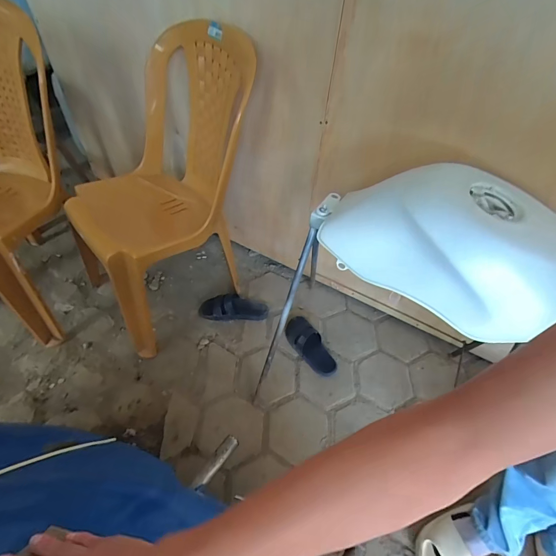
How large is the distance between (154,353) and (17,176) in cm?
71.8

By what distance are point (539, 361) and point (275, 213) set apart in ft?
4.03

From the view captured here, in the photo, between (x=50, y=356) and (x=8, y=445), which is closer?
(x=8, y=445)

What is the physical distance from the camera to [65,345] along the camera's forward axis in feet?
3.80

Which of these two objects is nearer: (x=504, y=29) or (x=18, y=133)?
(x=504, y=29)

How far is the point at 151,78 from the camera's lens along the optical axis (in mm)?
1068

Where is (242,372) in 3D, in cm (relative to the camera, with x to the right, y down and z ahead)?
(-11.5, 31.1, 111.7)

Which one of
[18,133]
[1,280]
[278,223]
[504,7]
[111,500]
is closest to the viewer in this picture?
[111,500]

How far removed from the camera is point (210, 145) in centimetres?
107.3

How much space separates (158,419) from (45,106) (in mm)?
927

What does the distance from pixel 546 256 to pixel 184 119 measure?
1.18 m

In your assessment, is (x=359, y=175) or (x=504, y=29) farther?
(x=359, y=175)

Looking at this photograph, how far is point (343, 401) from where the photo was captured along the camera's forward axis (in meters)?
1.10

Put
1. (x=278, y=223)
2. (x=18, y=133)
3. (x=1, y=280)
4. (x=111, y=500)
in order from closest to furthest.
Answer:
(x=111, y=500) → (x=1, y=280) → (x=18, y=133) → (x=278, y=223)

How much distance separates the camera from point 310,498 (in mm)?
260

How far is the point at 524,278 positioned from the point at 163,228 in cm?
95.9

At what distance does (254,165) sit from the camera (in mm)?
1234

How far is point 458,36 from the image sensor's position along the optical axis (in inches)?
24.38

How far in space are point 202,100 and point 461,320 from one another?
929mm

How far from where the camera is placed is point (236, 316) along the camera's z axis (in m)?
1.27

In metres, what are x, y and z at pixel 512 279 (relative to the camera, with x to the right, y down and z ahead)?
(0.427, 0.003, 0.612)

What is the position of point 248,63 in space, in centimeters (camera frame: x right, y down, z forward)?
(-7.0, -52.3, 83.1)

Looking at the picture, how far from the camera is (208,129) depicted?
43.12 inches
